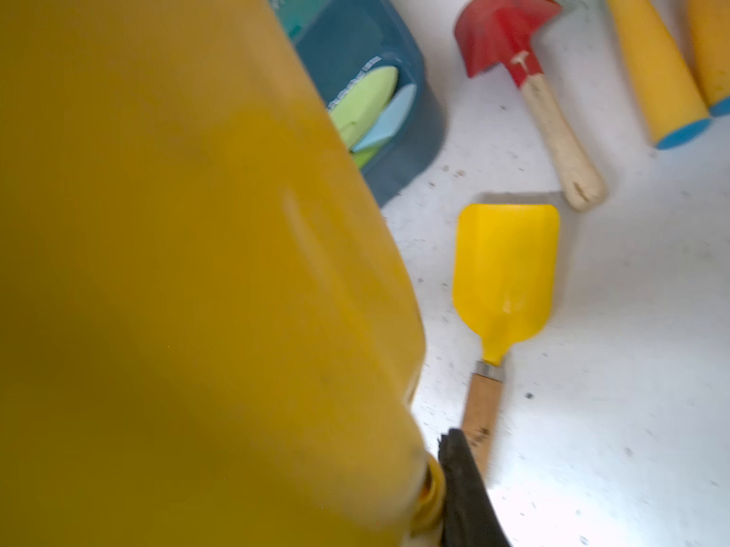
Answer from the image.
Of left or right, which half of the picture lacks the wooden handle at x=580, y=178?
left

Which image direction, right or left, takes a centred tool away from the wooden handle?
left

